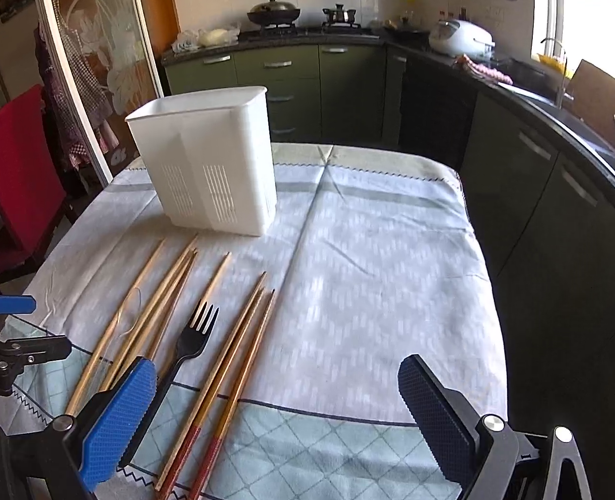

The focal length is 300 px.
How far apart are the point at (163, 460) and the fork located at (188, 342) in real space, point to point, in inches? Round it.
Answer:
That's roughly 4 inches.
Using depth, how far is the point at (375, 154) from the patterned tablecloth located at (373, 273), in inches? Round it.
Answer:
About 10 inches.
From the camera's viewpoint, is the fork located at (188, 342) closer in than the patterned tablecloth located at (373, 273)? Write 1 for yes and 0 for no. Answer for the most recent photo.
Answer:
1
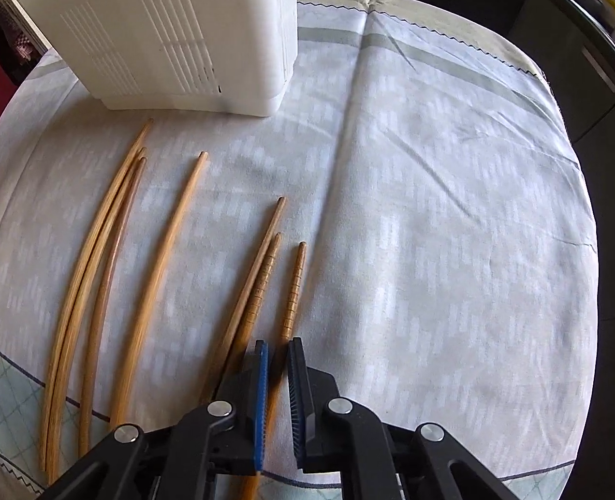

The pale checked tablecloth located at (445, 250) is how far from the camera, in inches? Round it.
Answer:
I'd estimate 6 inches.
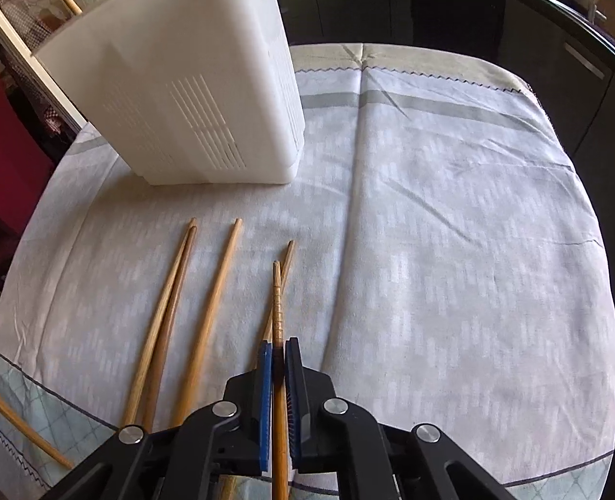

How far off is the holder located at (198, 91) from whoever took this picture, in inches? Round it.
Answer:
It's 5 inches away.
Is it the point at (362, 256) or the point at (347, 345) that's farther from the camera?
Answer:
The more distant is the point at (362, 256).
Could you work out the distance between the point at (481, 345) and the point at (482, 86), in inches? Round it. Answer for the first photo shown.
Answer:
About 36 inches, straight-line.
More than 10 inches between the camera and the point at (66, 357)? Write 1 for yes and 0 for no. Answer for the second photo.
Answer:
0
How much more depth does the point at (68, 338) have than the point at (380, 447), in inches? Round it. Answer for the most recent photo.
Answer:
Around 4 inches, I think.
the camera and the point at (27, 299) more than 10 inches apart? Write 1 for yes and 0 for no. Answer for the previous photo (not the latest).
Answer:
0
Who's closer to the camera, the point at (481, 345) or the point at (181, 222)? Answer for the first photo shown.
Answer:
the point at (481, 345)
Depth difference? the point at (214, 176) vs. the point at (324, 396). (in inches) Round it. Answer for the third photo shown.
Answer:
Roughly 5 inches farther from the camera.
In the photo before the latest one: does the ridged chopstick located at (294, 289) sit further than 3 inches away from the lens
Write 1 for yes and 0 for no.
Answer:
1
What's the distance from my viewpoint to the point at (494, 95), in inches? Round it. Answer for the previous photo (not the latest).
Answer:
Somewhere near 7 inches.
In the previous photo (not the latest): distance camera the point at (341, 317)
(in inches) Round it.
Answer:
I'd estimate 5 inches.
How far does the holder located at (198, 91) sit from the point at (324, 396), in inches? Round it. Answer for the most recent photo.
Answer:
Estimated: 6 inches.
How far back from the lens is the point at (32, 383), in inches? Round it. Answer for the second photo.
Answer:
About 4 inches.
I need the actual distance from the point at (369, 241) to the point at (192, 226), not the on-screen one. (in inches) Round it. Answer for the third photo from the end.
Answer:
Straight line: 8 inches.
